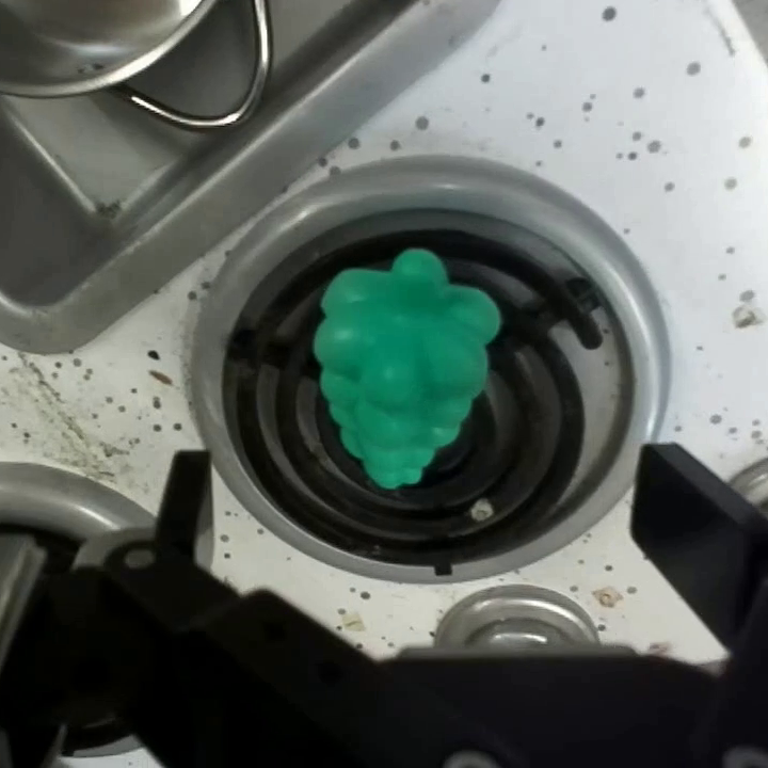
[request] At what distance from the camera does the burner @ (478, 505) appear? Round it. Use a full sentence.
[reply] From where the picture was taken, the burner @ (478, 505) is about 8 in away.
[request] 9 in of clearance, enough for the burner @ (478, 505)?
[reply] Yep.
